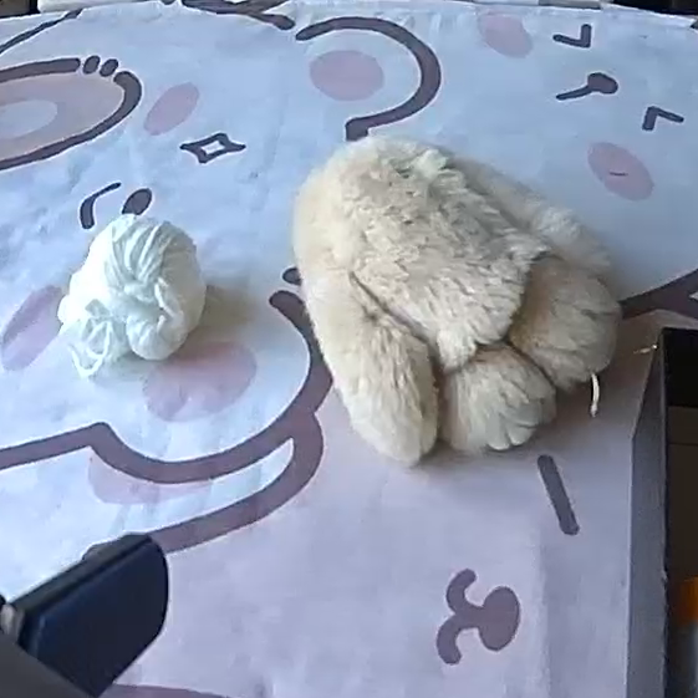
If you guide a person sharing the camera's view toward the plush near [458, 300] by clock directions, with 12 straight ahead, is it closer to 9 o'clock or 3 o'clock?
Answer:
3 o'clock.
Which half of the photo could you skip when looking for the plush near [458, 300], left or right?
Answer:
Left.
